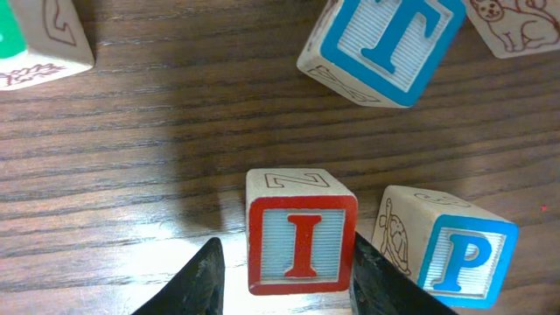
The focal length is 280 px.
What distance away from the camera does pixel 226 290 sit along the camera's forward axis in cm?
11.2

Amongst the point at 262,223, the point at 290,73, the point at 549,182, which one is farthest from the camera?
the point at 549,182

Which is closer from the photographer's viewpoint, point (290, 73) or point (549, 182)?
point (290, 73)

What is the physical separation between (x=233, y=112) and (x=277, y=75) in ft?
0.066

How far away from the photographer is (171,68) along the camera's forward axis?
94mm

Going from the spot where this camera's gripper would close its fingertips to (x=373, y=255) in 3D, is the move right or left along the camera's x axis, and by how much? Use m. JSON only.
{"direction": "right", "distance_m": 0.026}

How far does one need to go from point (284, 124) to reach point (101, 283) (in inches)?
3.55

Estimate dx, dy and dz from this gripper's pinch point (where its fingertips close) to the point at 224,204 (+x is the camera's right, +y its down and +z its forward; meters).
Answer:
(-0.019, -0.017, 0.010)

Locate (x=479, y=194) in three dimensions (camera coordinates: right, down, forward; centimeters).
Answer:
(8.4, 1.6, 11.7)

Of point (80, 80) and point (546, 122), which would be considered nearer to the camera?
point (80, 80)

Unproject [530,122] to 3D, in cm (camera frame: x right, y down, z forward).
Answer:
(10.2, -1.4, 11.4)

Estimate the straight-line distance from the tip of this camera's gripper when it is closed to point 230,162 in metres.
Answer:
0.037

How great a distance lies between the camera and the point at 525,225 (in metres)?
0.123

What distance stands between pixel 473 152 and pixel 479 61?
35mm

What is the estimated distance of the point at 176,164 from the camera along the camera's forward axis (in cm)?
10.0

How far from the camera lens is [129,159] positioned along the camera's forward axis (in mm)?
98

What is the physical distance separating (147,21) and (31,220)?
7.9 centimetres

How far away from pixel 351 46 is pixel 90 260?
4.46 inches

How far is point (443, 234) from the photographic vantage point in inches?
3.27

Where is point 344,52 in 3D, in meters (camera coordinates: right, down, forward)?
(0.017, -0.026, 0.070)

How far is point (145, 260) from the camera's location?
0.105 metres

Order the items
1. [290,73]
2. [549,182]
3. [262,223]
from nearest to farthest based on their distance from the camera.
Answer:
1. [262,223]
2. [290,73]
3. [549,182]

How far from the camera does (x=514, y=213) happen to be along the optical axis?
0.397ft

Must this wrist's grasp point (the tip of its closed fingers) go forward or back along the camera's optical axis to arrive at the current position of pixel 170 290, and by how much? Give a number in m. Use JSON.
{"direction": "back", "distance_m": 0.033}

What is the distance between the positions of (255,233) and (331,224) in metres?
0.021

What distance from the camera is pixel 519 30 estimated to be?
90mm
